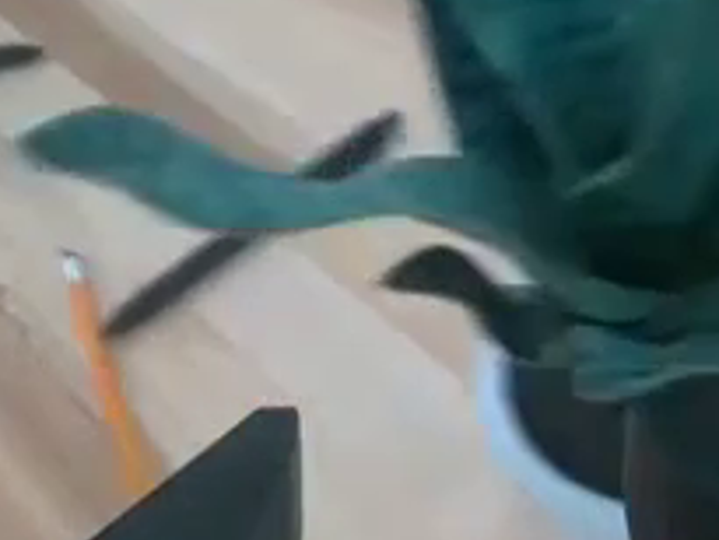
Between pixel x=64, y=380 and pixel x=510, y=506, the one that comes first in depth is pixel x=510, y=506.
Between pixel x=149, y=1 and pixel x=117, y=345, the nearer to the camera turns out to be pixel x=117, y=345.
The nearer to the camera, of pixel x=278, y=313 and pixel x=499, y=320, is pixel x=499, y=320.
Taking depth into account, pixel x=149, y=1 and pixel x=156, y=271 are 6.8in apart.
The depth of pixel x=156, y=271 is 18.4in.
